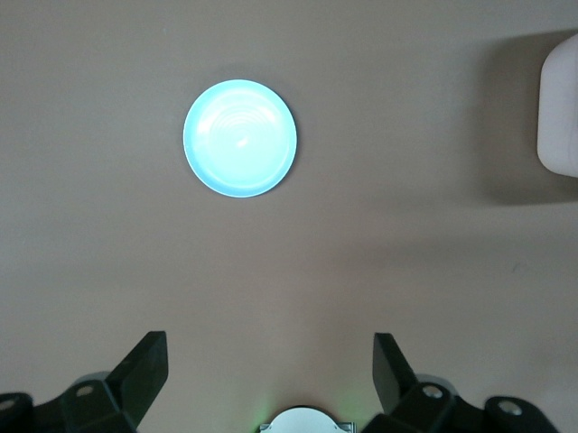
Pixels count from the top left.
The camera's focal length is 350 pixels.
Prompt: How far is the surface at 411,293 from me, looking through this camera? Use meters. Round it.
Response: approx. 0.61 meters

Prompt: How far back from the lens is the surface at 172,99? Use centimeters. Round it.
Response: approx. 58 centimeters

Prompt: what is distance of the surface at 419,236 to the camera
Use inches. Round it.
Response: approx. 23 inches

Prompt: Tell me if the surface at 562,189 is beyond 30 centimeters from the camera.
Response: yes

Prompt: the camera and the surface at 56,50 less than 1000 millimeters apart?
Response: yes

